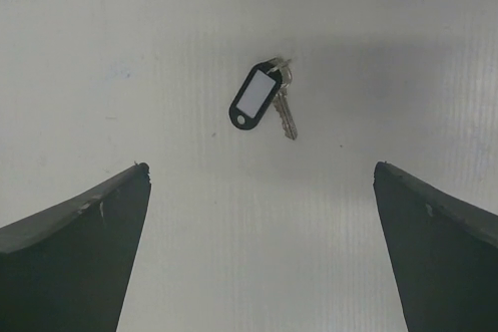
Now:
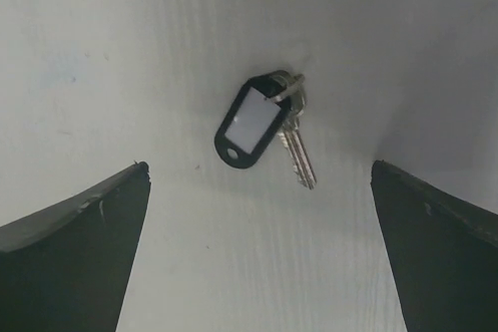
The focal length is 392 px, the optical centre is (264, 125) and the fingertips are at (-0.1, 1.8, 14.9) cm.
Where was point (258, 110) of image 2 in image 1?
[260, 86]
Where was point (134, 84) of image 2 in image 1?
[174, 77]
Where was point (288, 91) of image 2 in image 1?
[278, 66]
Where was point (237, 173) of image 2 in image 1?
[244, 134]
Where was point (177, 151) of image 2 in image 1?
[200, 124]
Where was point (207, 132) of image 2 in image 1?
[223, 108]
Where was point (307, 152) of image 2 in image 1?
[291, 114]
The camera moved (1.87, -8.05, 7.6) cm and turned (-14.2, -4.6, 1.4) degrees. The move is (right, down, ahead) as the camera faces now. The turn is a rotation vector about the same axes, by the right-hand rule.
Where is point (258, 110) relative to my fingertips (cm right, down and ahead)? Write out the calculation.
Same point in image 1: (260, 86)
Lens distortion: small
Corrected for the turn = (260, 86) rotated by (14.2, 4.6, -1.4) degrees = (290, -17)
Shift in y = -17 − 110 = -127 px
Pixels from centre = -17 − 125 = -142 px
Depth = (focal length × move down − pixels from centre × move ahead) ÷ shift = (392 × (-8.05) − (-142) × 7.6) ÷ (-127) = (-3155.6 − (-1079.2)) ÷ (-127) = -2076.4 ÷ (-127) = 16.3 cm
Right of the camera = (x − centre x) × depth ÷ focal length = (258 − 264) × 16.3 ÷ 392 = -0.2 cm
Down from the camera = (y − centre y) × depth ÷ focal length = (110 − 125) × 16.3 ÷ 392 = -0.6 cm
From the fingertips = (right, down, depth) − fingertips = (-0.2, -0.6, 16.3) − (-0.1, 1.8, 14.9) = (-0.1, -2.4, 1.4) cm
If I closed now, would that point be between the fingertips? no
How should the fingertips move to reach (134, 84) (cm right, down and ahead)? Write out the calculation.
Same point in image 1: (174, 77)
Lens distortion: small
Corrected for the turn = (174, 77) rotated by (14.2, 4.6, -1.4) degrees = (200, -23)
Shift in y = -23 − 84 = -107 px
Pixels from centre = -23 − 125 = -148 px
Depth = (focal length × move down − pixels from centre × move ahead) ÷ shift = (392 × (-8.05) − (-148) × 7.6) ÷ (-107) = (-3155.6 − (-1124.8)) ÷ (-107) = -2030.8 ÷ (-107) = 19.0 cm
Right of the camera = (x − centre x) × depth ÷ focal length = (134 − 264) × 19.0 ÷ 392 = -6.3 cm
Down from the camera = (y − centre y) × depth ÷ focal length = (84 − 125) × 19.0 ÷ 392 = -2.0 cm
From the fingertips = (right, down, depth) − fingertips = (-6.3, -2.0, 19.0) − (-0.1, 1.8, 14.9) = (-6.2, -3.8, 4.1) cm
If I closed now, would that point be between the fingertips? no
